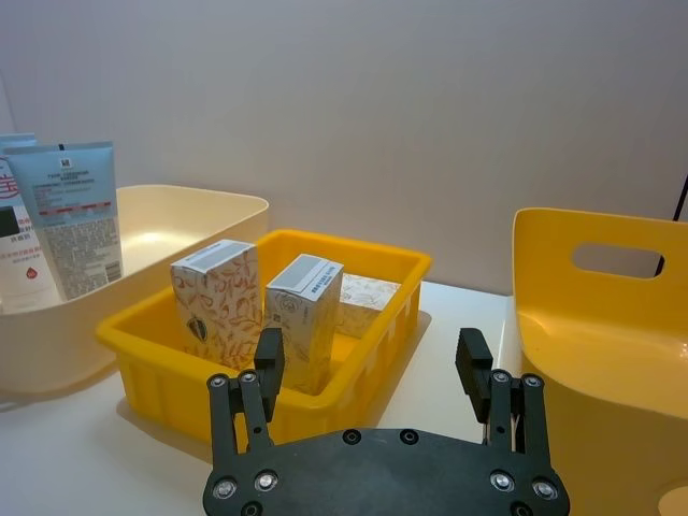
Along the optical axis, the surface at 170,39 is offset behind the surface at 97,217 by eighteen centimetres.
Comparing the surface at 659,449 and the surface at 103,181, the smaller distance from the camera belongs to the surface at 659,449.
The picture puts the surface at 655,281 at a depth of forty centimetres.
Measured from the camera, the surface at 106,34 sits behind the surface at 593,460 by forty centimetres.
